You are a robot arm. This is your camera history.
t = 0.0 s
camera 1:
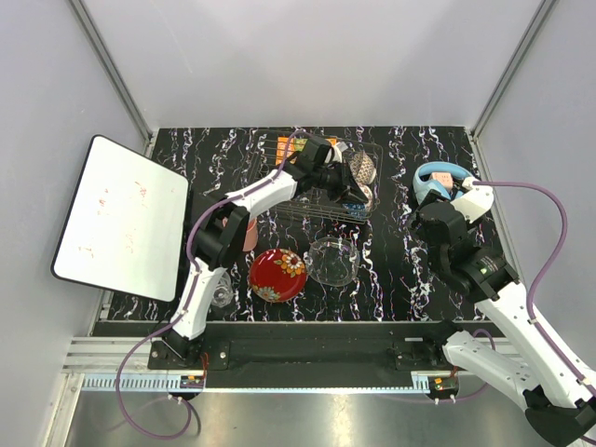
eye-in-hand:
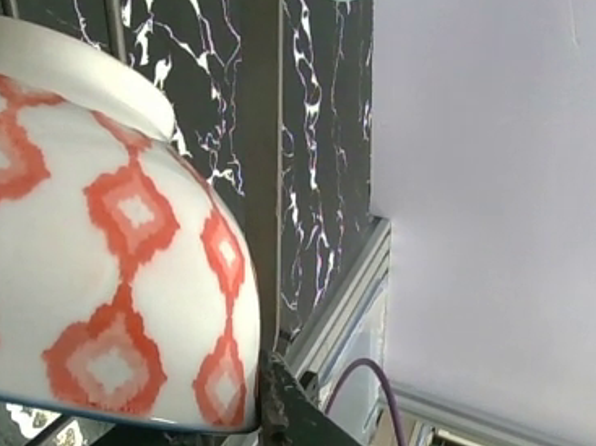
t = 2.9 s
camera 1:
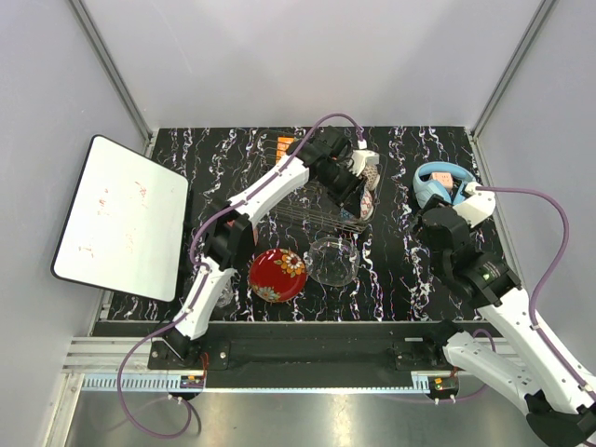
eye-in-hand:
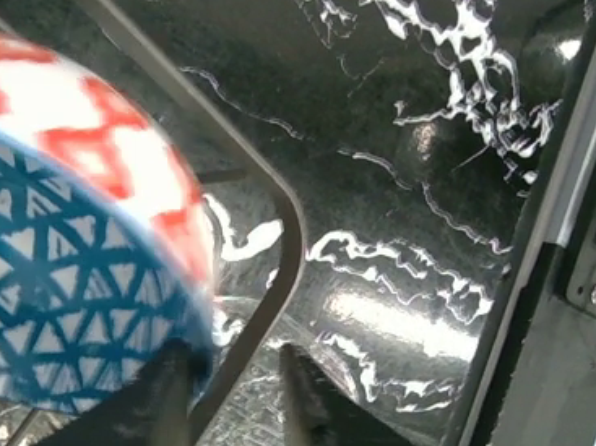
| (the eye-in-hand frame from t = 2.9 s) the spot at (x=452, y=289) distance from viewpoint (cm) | 37.6 |
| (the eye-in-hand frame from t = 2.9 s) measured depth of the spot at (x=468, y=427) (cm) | 39.9 |
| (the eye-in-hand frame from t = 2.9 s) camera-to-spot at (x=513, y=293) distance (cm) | 43.1 |
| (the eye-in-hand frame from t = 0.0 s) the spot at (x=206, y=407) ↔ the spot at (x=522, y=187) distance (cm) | 56.8 |
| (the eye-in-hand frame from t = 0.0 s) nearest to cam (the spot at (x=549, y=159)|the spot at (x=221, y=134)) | spot at (x=221, y=134) |
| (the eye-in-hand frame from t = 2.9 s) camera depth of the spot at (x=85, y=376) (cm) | 16.2 |
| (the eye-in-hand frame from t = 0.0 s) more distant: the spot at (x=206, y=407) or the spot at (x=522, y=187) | spot at (x=522, y=187) |
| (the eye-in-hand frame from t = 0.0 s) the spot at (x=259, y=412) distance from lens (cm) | 11.3 |
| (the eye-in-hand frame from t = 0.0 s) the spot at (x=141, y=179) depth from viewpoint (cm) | 9.8 |
